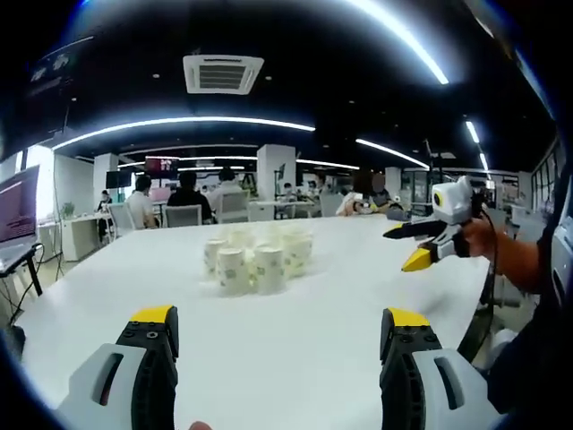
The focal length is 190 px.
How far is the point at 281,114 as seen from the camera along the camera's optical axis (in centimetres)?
332.1

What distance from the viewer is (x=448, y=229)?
0.22 metres

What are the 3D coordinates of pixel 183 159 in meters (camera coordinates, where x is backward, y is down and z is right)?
(-4.735, -1.876, -2.937)

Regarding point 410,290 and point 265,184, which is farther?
point 265,184

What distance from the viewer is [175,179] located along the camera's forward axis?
272.3 centimetres

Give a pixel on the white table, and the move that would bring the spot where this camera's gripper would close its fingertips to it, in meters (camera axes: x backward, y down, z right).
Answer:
[296, 341], offset (-0.089, 0.102, 0.019)

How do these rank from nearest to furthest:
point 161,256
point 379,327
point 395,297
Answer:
point 379,327, point 395,297, point 161,256

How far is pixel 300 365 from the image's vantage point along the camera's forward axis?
173mm

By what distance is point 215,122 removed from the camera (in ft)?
11.65

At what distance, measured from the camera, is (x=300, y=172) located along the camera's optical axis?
188.55 inches

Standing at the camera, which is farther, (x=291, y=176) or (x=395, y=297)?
(x=291, y=176)

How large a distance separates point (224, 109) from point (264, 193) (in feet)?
7.42

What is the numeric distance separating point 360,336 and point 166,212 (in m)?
2.08

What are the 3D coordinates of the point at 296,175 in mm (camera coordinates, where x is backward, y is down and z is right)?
(-4782, -1273, 320)

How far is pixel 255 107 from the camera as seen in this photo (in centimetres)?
303.1

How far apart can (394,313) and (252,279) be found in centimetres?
30.1

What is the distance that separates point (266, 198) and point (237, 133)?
185.5 centimetres

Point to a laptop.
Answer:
[17, 215]

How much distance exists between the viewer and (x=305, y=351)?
195 millimetres
